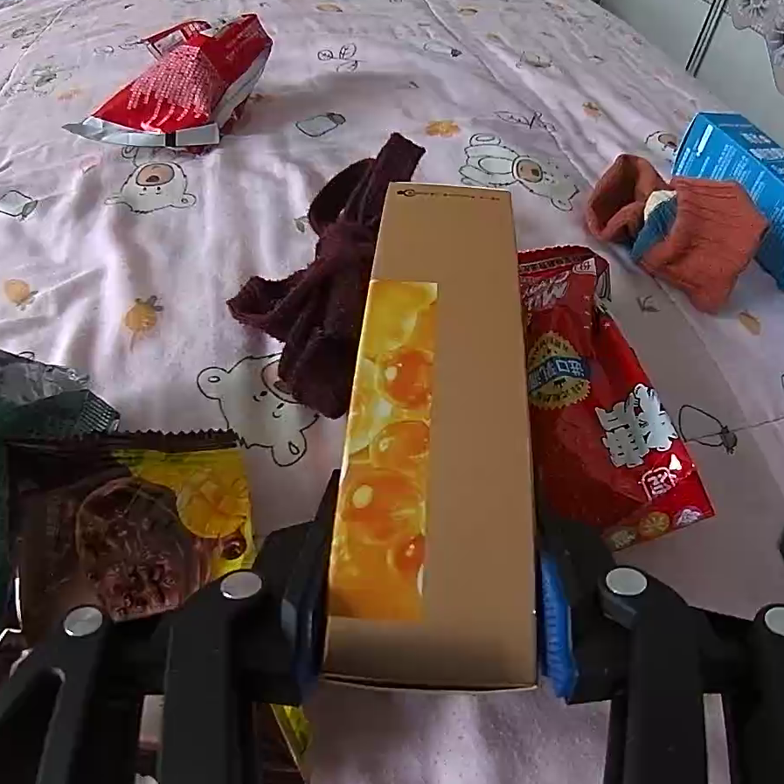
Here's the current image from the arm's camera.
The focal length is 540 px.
- If this photo were flipped left to right, which half would the red wrapper appear in, right or left?
- left
- Suppose a leash fixed at the camera lets a toy go as far as the red wrapper at most. Could the toy get to the orange sock located at (x=702, y=239)?
- no
- Is the strip of image to the left of the red wrapper wider than the strip to its right?
- yes
